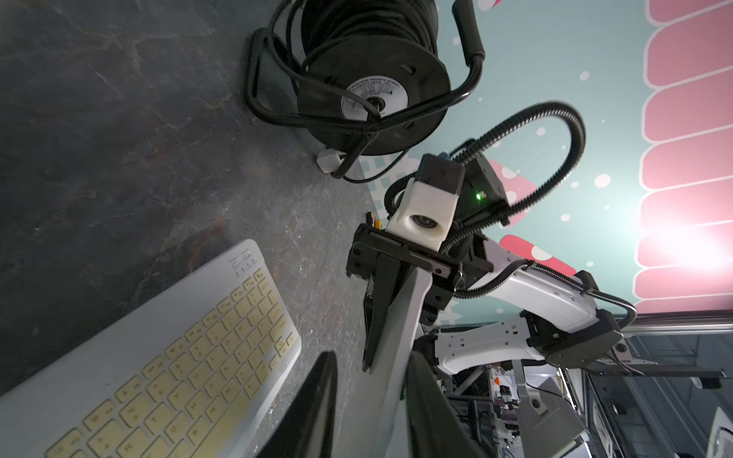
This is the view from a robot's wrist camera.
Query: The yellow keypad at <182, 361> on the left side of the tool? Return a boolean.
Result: true
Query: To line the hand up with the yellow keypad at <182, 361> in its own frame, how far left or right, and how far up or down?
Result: Move the gripper 15.3 cm to the left and 10.2 cm down.
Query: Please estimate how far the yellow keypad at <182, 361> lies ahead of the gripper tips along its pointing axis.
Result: Something like 7.7 cm.
